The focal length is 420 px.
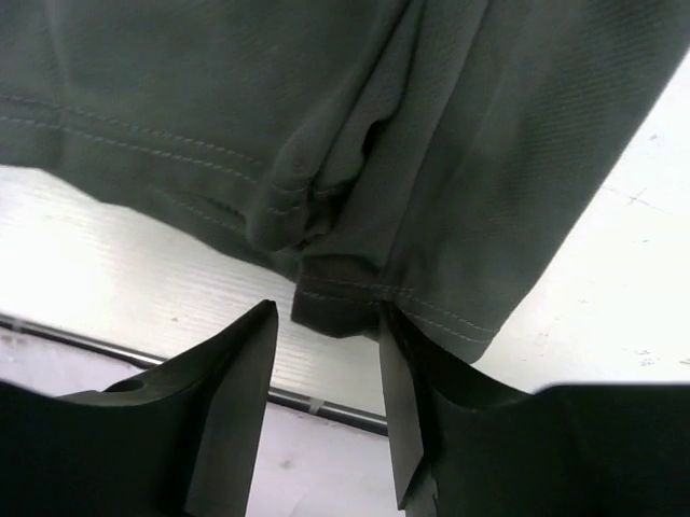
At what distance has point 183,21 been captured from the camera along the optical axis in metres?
0.108

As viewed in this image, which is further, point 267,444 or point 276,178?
point 267,444

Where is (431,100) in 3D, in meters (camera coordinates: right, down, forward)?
(0.021, -0.040, 0.102)

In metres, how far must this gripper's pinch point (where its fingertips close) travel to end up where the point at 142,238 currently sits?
0.080

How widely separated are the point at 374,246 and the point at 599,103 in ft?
0.233

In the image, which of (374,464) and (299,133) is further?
(374,464)

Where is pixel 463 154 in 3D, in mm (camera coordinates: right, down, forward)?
(33, -31, 119)

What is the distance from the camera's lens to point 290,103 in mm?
115

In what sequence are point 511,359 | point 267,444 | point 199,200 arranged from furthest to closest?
point 267,444
point 511,359
point 199,200

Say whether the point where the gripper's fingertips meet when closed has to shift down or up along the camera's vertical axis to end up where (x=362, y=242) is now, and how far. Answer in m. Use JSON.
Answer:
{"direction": "up", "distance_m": 0.024}

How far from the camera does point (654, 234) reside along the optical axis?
138 millimetres

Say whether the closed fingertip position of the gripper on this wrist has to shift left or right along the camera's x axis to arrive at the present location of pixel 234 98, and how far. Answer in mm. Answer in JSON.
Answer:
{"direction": "left", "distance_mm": 25}

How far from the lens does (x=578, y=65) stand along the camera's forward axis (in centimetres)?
9.9

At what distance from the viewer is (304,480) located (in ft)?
1.012

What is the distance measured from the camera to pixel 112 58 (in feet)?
0.387

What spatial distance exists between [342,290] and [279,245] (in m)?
0.037

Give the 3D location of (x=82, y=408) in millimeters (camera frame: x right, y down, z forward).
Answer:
(-26, 14, 42)

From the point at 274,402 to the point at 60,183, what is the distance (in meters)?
0.154

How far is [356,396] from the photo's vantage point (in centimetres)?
22.6

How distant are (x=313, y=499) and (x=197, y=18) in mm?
338

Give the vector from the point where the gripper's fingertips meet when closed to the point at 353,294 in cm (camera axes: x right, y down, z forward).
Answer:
(0.9, -0.6, 0.2)

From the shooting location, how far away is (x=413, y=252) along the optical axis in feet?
0.466

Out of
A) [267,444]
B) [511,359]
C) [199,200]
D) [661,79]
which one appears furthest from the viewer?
[267,444]

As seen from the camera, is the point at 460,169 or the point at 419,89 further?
the point at 460,169

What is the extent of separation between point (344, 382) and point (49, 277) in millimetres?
147

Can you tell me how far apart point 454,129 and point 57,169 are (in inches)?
5.01

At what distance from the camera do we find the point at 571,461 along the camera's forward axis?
3.1 cm
